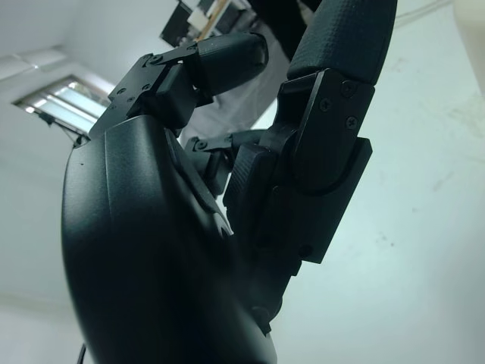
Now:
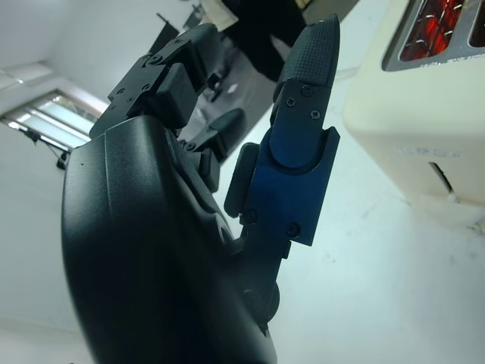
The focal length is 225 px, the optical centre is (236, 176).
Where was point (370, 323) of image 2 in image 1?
[450, 323]
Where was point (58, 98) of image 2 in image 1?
[73, 84]
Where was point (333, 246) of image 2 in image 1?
[391, 226]
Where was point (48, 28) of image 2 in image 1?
[62, 12]
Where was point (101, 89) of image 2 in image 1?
[116, 74]
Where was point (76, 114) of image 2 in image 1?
[91, 100]
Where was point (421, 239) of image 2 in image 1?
out of view
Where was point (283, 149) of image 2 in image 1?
moved
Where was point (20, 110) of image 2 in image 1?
[36, 95]
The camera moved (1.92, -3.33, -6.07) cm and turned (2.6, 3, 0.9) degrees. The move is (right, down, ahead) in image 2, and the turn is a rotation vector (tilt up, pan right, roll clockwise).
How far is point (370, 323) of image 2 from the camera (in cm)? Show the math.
Same point in image 1: (450, 323)
Lens distortion: too large to triangulate
Depth ≈ 22.8 cm
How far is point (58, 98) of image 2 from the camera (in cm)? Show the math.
Same point in image 1: (73, 84)
Lens distortion: small
Corrected for the turn = (73, 84) rotated by (-2.6, -3, -0.9) degrees = (56, 95)
Parallax in y = 95 - 98 = -3 px, too small to triangulate
Depth ≈ 374.4 cm
